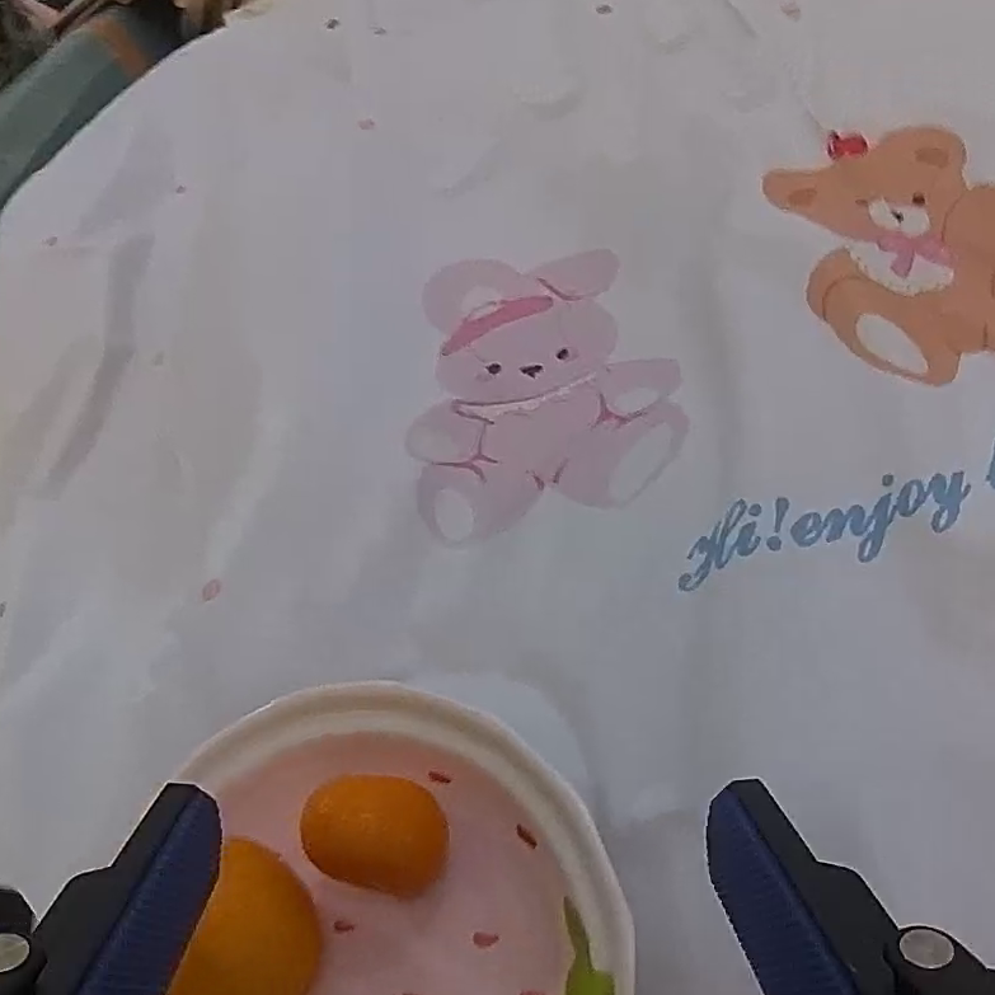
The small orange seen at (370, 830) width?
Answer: about 4.5 cm
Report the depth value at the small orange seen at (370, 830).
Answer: about 21.8 cm
